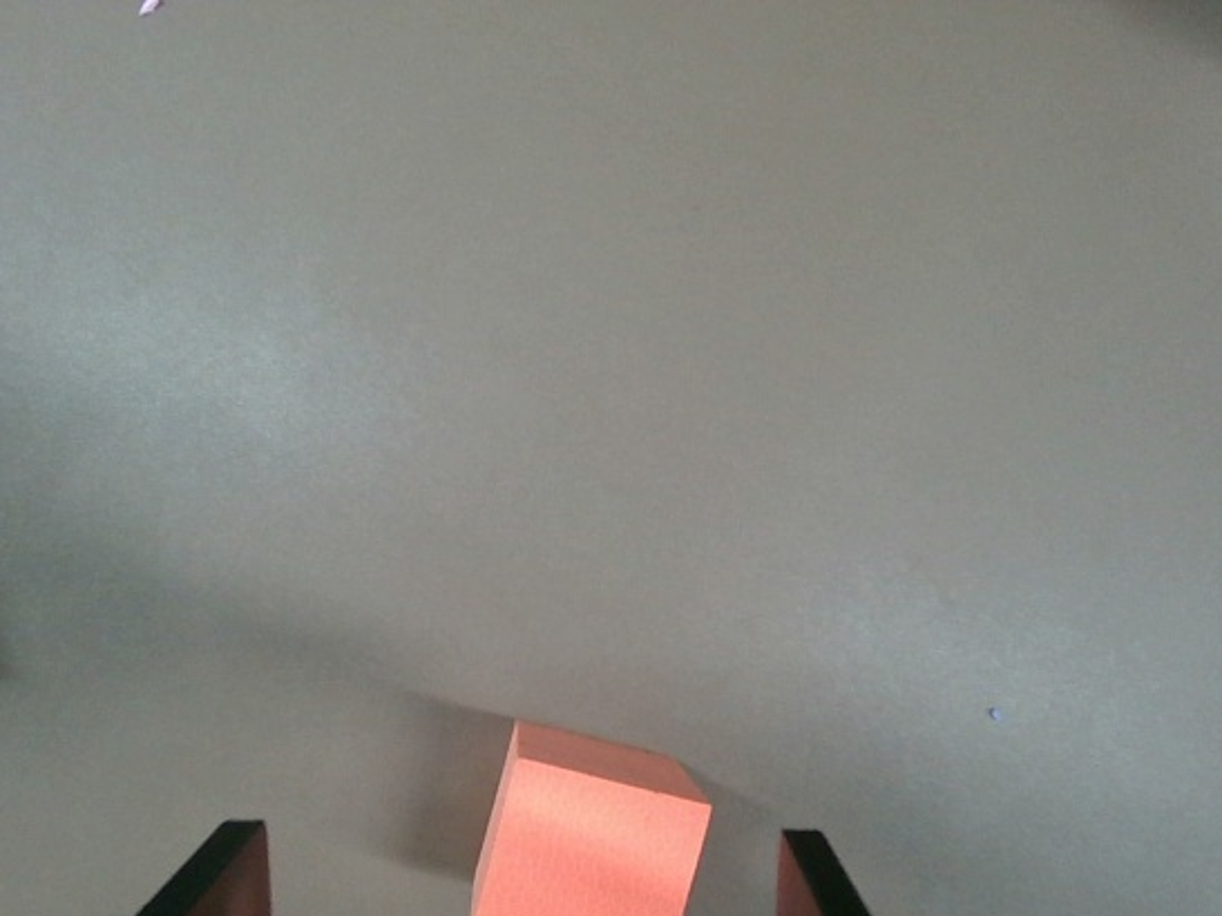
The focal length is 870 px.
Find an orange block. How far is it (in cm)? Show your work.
Pixel: (588, 856)
Endpoints: (486, 834), (692, 888)
Apparent size = sqrt((692 - 486)**2 + (888 - 834)**2) = 213 px
True size ~ 6.3 cm
Depth = focal length * true size / apparent size = 870 * 6.3 / 213 = 25.7 cm
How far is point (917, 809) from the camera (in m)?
0.321
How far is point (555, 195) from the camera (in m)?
0.314
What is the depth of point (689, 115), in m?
0.317
